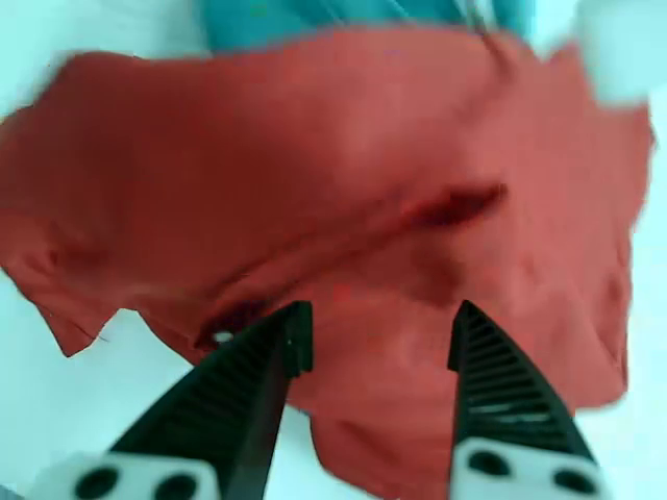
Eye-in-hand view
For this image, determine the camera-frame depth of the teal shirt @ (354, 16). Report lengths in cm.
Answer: 20.5cm
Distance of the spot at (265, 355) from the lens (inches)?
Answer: 4.3in
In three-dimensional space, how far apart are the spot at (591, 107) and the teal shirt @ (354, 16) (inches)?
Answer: 4.3in
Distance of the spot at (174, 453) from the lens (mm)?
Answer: 82mm
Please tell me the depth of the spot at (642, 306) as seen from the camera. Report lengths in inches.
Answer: 8.3in
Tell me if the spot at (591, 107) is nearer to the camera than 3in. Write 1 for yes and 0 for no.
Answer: 0
